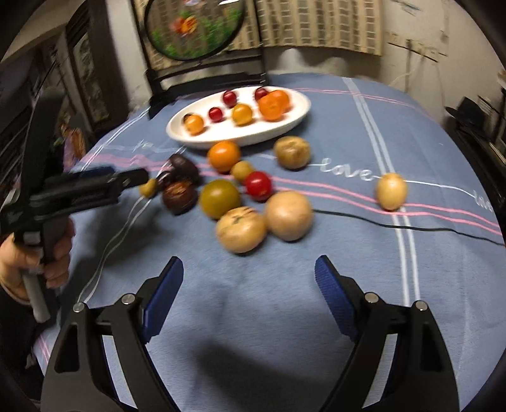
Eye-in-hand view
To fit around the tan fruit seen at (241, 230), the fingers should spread 4.0 centimeters.
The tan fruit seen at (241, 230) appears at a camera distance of 15.1 centimeters.
